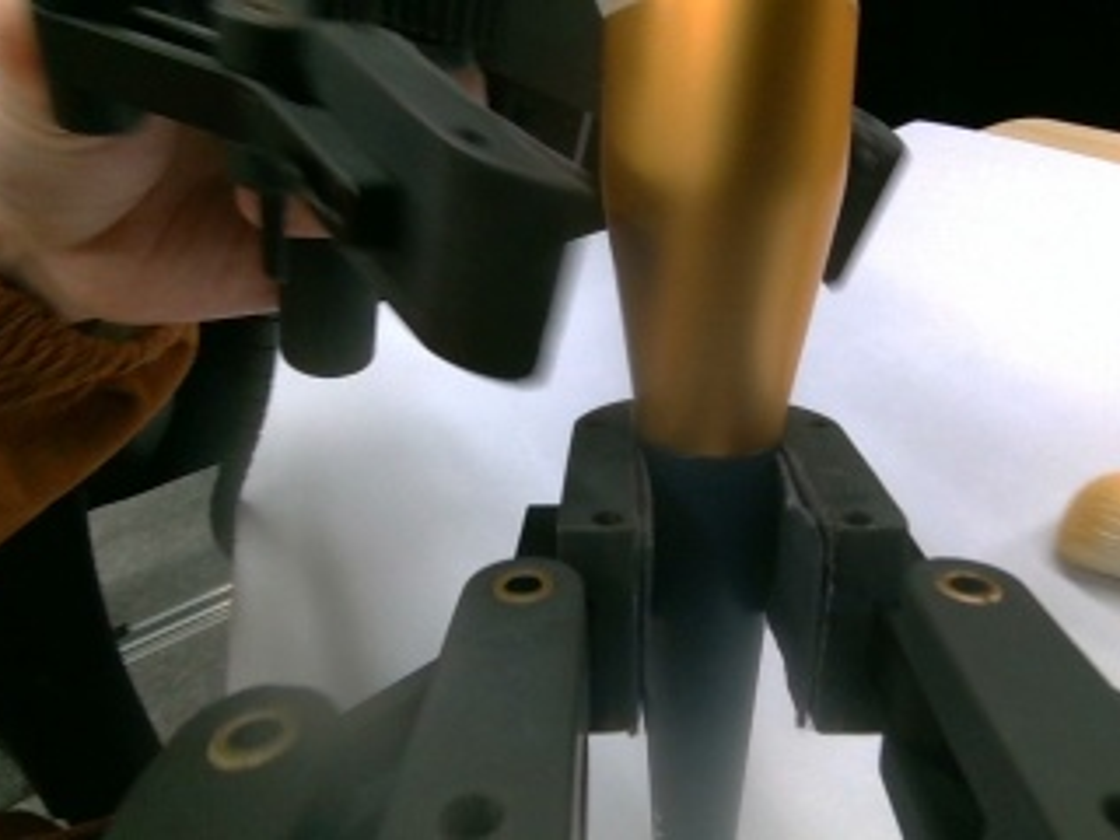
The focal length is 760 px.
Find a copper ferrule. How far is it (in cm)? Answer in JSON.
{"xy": [729, 75], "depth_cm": 6.1}
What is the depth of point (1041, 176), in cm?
44.4
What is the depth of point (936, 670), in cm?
6.1
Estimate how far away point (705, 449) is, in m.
0.08
